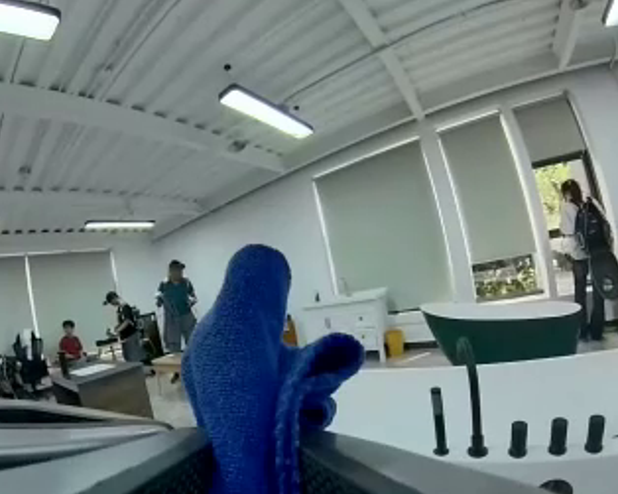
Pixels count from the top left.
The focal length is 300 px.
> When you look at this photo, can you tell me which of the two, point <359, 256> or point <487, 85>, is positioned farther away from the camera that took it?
Point <359, 256>.
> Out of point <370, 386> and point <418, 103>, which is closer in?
Point <370, 386>.
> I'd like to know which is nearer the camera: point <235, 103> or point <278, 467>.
Point <278, 467>.
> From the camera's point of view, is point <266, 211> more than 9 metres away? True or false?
False.
